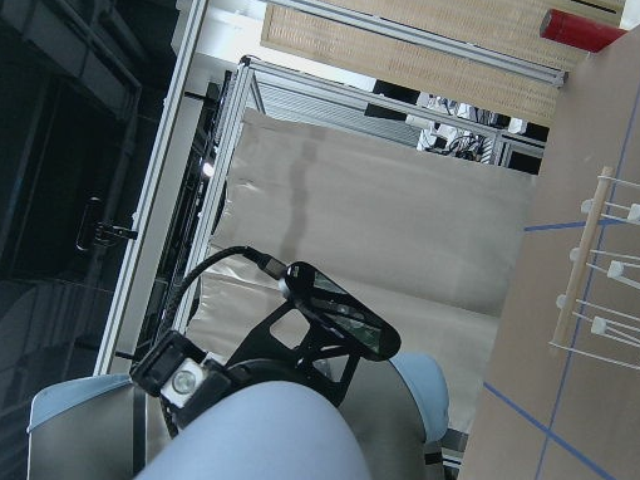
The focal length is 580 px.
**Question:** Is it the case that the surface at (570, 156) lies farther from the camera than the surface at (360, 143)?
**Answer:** No.

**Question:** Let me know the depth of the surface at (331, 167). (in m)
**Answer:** About 2.0 m.

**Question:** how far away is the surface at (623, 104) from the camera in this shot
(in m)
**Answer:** Somewhere near 1.1 m.

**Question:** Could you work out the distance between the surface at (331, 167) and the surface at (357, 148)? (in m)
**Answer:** It's about 0.1 m.

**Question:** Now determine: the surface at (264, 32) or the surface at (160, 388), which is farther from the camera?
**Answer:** The surface at (264, 32) is further.

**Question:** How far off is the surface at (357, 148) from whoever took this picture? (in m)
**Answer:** Depth: 2.0 m.

